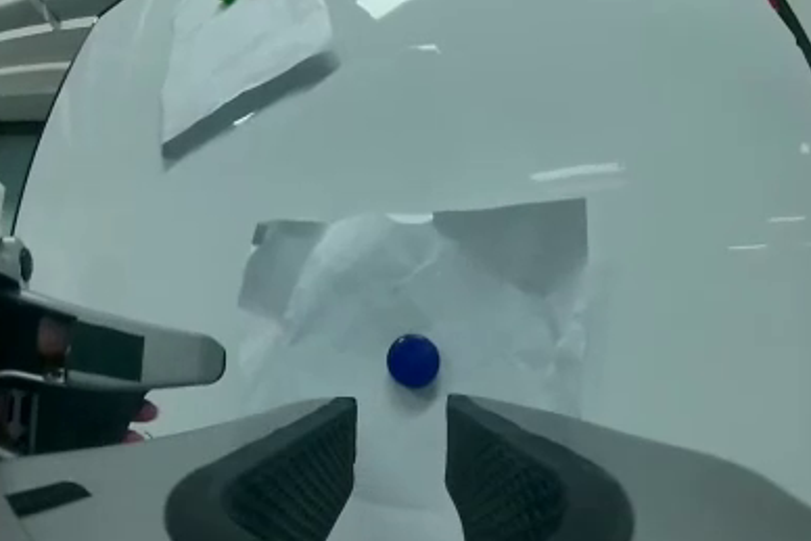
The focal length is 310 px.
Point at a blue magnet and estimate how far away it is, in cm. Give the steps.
Pixel: (414, 360)
Edges: (395, 342), (431, 379)
Size in pixels = sqrt((431 - 395)^2 + (379 - 342)^2) = 52 px
True size ≈ 2.9 cm
Depth = focal length * true size / size in pixels = 310 * 2.9 / 52 = 17.3 cm
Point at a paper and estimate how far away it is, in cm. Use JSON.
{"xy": [490, 285], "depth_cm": 17.3}
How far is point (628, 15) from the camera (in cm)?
18.8
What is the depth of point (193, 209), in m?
0.24
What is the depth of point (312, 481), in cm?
7.9
